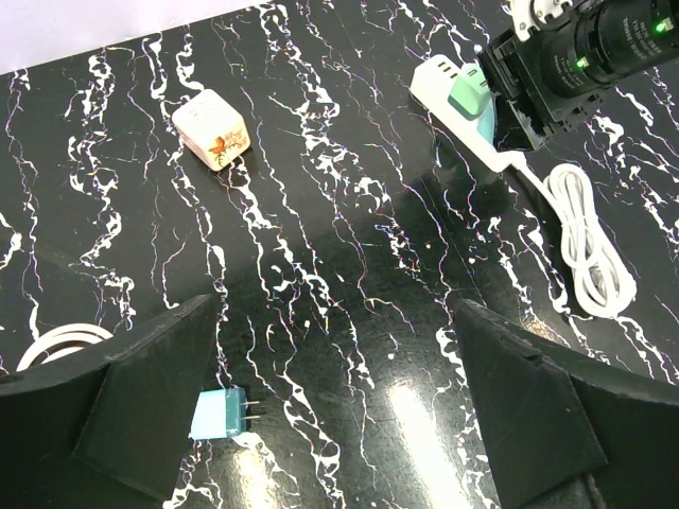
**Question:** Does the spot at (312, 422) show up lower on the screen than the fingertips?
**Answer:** yes

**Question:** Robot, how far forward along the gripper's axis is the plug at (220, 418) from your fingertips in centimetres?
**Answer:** 4.6

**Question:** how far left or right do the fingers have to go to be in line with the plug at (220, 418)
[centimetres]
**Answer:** 10.6 left

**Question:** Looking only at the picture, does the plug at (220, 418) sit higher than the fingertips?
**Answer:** no

